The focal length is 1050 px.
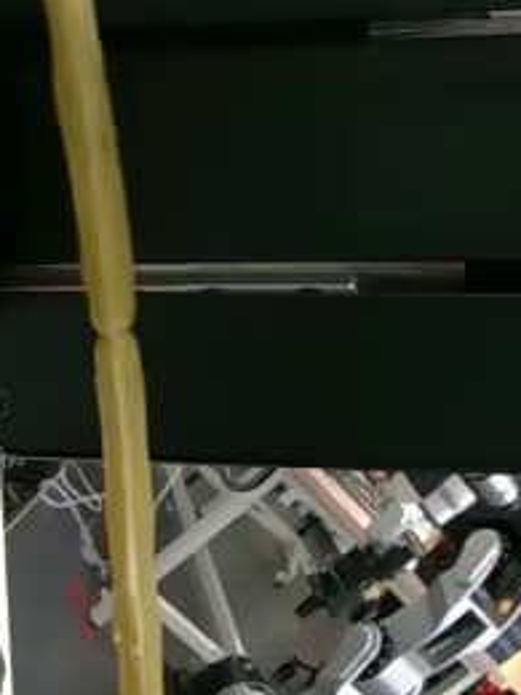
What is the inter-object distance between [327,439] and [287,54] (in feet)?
0.127

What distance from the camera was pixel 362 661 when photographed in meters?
2.319

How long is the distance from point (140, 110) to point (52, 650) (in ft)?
8.386

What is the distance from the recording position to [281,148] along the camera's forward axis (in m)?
0.098

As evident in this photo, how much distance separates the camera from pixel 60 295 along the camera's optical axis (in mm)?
105

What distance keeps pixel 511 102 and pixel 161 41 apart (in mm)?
33

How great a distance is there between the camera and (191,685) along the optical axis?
2559mm

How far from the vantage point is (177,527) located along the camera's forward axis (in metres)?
3.510

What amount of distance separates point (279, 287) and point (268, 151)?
1.4 centimetres

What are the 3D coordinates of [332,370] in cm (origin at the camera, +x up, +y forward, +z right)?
(-0.2, 10.6, 0.7)

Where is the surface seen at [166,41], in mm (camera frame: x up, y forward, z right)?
(29, 99, -9)

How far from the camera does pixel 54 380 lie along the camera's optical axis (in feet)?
0.357

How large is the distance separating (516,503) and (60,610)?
1160mm

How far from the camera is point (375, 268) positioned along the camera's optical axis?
0.104 m

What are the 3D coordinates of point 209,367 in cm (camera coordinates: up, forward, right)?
(-0.2, 10.7, -0.5)

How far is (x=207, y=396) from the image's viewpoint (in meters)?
0.108

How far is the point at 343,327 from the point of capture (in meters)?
0.104
